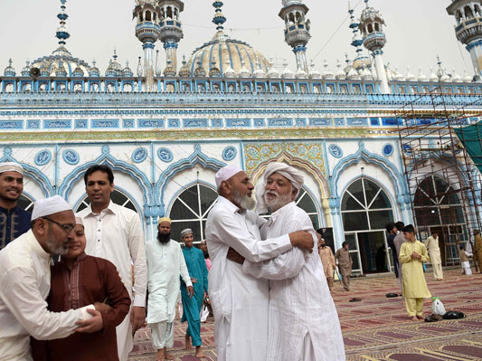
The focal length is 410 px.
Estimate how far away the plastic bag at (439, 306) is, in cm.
480.3
